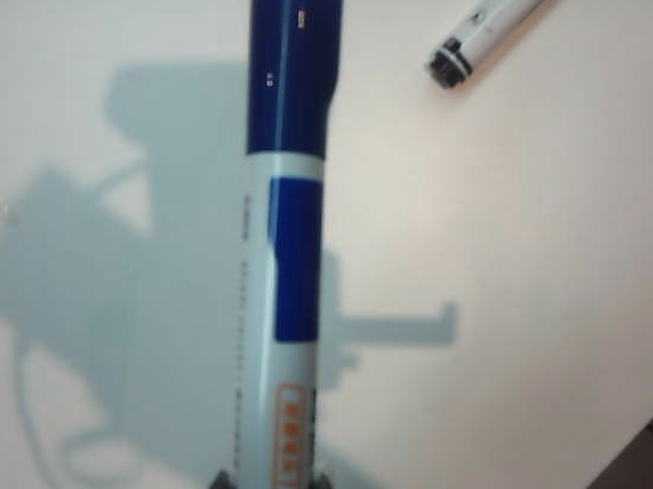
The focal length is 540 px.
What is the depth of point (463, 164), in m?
0.221
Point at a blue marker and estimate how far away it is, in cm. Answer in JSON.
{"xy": [295, 26], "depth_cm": 7.9}
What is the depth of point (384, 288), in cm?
23.5
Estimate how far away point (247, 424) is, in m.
0.084
